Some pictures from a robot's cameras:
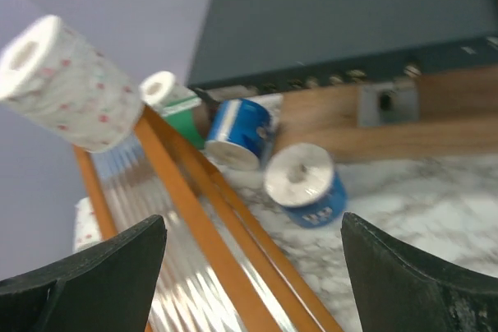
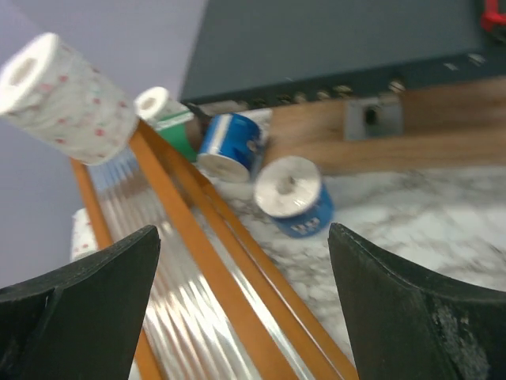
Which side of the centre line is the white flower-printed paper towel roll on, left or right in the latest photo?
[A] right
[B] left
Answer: [B]
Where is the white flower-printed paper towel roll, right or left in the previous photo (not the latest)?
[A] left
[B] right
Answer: [A]
